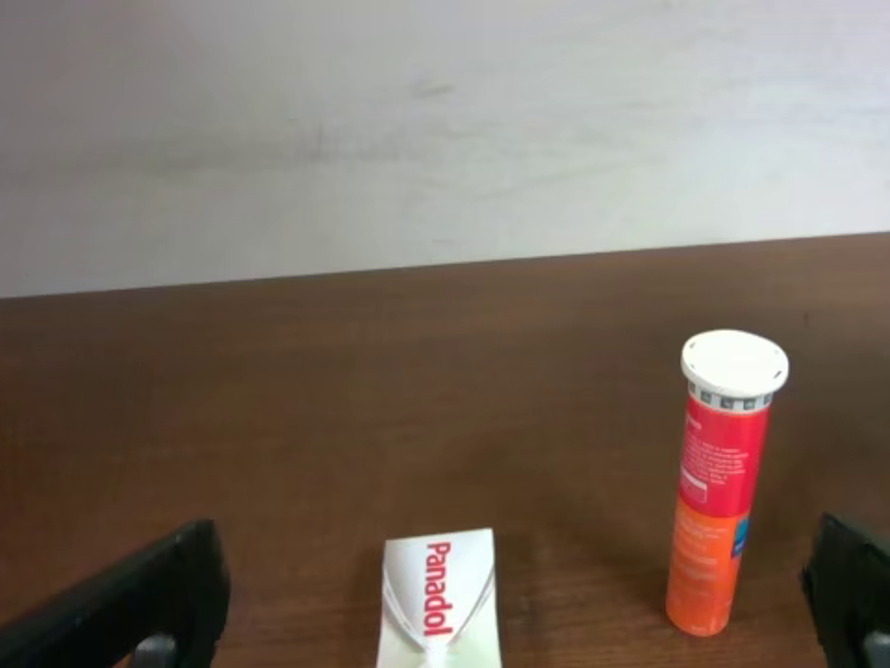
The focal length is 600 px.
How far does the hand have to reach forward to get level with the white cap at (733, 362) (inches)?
~4.1in
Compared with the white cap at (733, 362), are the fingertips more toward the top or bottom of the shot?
bottom
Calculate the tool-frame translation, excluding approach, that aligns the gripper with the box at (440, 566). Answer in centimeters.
left by 3.5cm; down by 13.4cm
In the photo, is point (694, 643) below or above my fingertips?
below
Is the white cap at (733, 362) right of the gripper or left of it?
right
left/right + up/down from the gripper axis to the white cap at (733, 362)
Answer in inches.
right by 2.8in; down by 0.9in
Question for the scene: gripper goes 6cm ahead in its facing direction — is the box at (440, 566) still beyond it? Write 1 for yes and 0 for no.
1
